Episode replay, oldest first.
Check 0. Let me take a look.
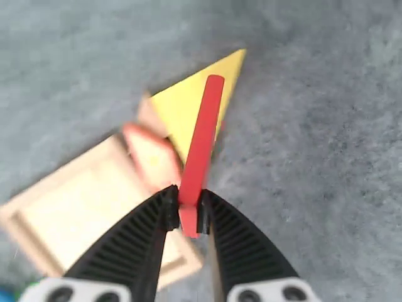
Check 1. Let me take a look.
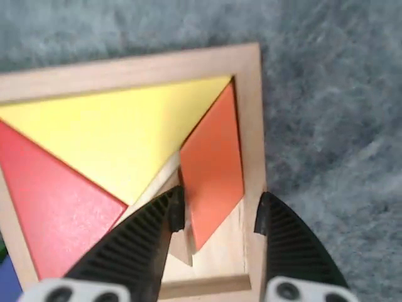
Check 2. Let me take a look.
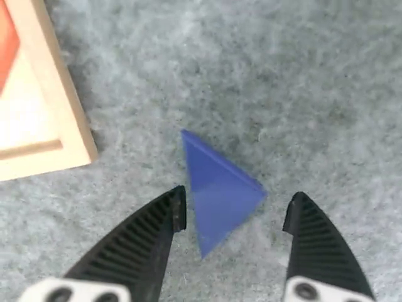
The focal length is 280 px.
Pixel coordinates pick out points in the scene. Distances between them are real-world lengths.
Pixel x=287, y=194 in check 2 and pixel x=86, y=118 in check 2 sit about 10.5cm from each other.
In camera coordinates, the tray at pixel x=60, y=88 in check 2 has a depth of 11.9cm.
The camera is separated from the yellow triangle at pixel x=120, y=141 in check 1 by 12.3cm.
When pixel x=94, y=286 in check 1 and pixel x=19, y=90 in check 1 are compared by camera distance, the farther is pixel x=19, y=90 in check 1.
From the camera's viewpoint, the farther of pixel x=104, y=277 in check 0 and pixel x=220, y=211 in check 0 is pixel x=220, y=211 in check 0.
